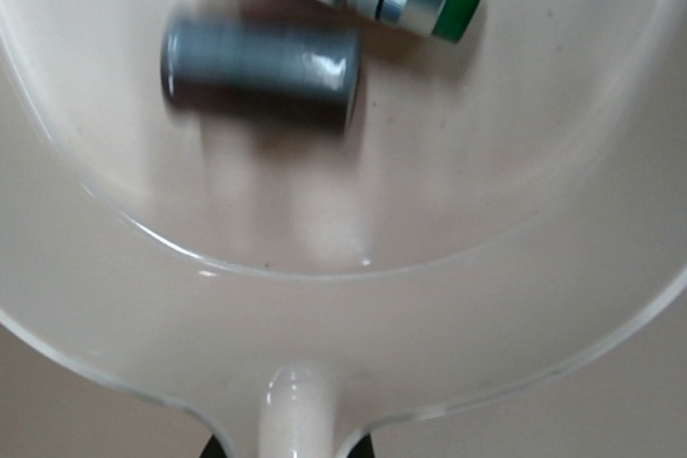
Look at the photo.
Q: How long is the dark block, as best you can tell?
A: 62 mm
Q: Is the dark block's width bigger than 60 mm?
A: Nope
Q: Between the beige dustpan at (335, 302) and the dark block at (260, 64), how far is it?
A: 80 mm
